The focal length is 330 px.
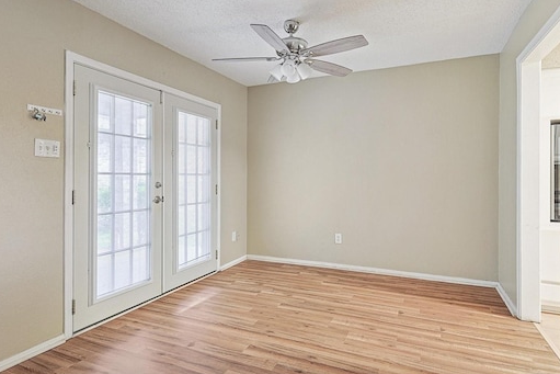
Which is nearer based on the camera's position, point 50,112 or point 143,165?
point 50,112

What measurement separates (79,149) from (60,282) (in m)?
1.01

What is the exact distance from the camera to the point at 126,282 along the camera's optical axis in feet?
9.82

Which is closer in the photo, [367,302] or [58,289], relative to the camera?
[58,289]

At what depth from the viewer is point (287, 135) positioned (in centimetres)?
467

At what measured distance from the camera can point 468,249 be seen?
3799 millimetres

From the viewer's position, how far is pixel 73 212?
250cm

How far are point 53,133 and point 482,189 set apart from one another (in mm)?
4191

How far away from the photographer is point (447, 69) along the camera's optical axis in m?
3.82

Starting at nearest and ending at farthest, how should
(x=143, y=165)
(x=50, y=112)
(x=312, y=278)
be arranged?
(x=50, y=112) < (x=143, y=165) < (x=312, y=278)

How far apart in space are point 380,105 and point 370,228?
157 cm

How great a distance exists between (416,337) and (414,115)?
2544 millimetres

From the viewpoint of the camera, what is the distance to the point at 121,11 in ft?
8.64

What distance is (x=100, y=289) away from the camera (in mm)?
2741

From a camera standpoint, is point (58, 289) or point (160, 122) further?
point (160, 122)

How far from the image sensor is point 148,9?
2602 mm

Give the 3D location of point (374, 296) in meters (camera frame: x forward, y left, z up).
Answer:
(3.40, -0.97, -1.12)

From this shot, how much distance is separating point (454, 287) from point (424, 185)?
1.18m

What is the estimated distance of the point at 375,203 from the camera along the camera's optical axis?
4197 millimetres

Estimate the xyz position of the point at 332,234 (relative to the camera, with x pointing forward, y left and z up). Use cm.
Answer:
(445, -71, -63)

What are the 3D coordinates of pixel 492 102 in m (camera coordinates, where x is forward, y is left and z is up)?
(3.65, -2.37, 0.94)

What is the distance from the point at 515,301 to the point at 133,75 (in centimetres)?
400

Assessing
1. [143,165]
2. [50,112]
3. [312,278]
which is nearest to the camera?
[50,112]
